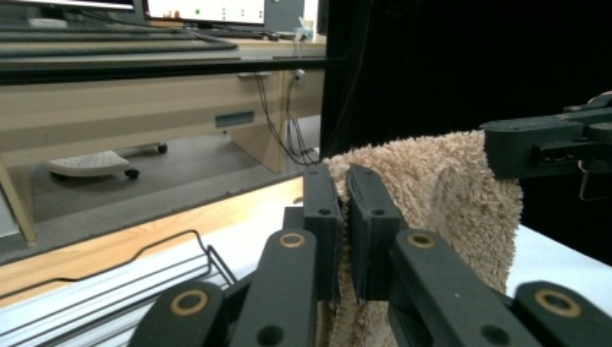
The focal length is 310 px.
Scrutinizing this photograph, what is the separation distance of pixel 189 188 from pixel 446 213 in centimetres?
167.0

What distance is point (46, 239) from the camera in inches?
48.95

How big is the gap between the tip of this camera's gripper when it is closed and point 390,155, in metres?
0.03

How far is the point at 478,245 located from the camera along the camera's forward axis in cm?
15.7

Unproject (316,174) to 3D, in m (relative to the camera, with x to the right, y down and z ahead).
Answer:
(0.003, 0.000, 0.104)

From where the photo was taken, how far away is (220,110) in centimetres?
151.4

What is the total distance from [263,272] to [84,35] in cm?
148.4

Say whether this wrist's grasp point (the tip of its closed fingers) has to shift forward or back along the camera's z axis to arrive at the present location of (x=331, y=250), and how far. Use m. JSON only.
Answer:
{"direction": "back", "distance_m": 0.032}

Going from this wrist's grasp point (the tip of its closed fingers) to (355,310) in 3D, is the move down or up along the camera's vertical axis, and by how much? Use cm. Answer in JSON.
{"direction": "down", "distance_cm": 3.0}

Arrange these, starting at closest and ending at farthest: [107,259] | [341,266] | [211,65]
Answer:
[341,266]
[107,259]
[211,65]

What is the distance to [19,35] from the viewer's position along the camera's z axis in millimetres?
1006

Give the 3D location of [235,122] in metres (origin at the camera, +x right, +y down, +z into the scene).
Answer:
(-0.357, -0.262, 1.592)

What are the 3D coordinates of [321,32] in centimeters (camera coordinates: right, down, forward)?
(10.2, -98.2, 217.6)

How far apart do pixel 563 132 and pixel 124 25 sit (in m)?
1.74

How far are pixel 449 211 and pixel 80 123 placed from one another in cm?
140.2

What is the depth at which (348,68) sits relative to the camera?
1464 millimetres

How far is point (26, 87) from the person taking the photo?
1.04 meters

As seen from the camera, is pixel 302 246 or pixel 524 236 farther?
pixel 524 236

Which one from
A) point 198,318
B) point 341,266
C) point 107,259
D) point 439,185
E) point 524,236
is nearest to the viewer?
point 198,318

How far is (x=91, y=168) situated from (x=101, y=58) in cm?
68.1

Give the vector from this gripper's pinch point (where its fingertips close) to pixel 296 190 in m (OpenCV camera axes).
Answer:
(-0.028, 0.023, 0.478)

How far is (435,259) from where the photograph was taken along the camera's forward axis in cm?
6.4

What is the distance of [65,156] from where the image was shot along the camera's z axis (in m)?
1.19

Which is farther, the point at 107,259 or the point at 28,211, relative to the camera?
the point at 28,211

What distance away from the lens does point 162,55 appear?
1204 mm

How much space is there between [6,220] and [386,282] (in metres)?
1.54

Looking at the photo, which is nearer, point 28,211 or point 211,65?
point 211,65
